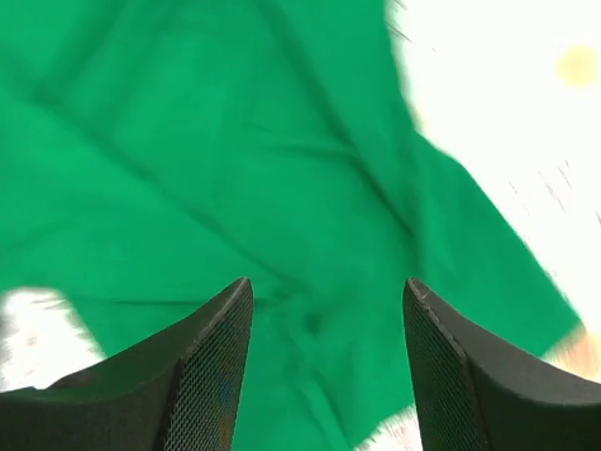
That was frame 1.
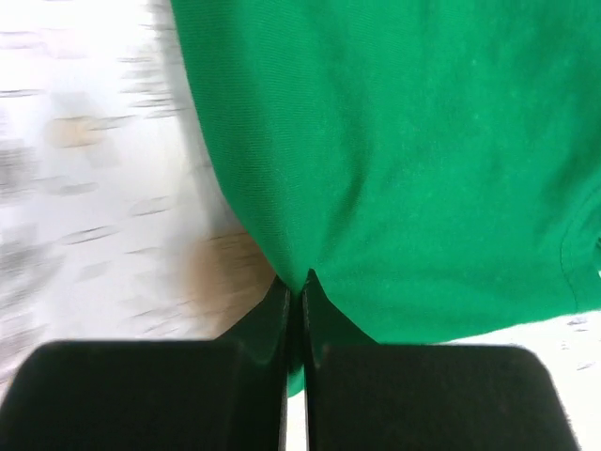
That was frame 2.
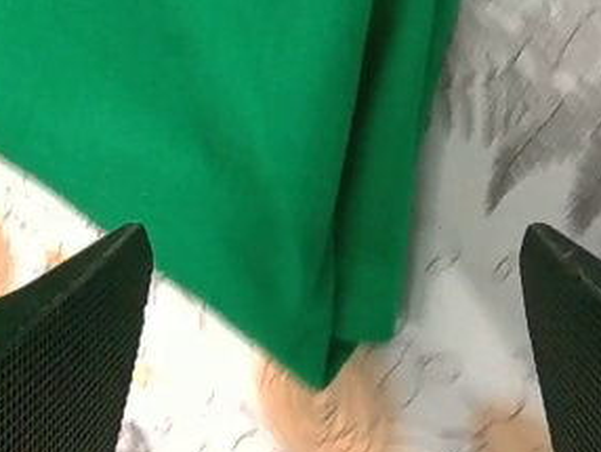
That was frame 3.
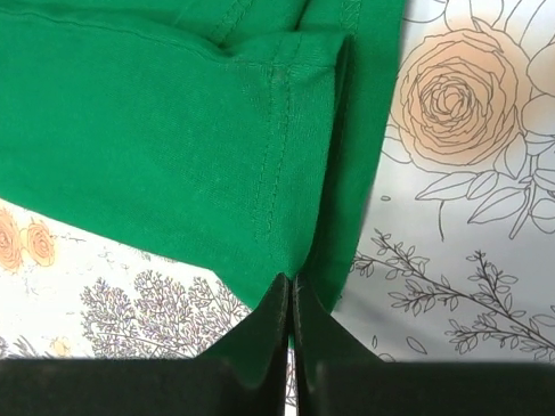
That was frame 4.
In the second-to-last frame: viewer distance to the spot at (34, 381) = 9.9 cm.
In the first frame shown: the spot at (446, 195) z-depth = 29.4 cm.
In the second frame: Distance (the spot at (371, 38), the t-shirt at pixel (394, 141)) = 4.1 cm.
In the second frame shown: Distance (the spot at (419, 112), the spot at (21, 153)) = 14.7 cm.
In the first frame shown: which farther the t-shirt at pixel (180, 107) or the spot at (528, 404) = The t-shirt at pixel (180, 107).
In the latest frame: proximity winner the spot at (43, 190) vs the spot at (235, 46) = The spot at (235, 46).
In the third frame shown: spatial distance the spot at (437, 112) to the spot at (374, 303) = 4.3 cm.
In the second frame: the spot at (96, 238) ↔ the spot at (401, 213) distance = 12.2 cm.
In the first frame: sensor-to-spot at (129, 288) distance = 28.1 cm.
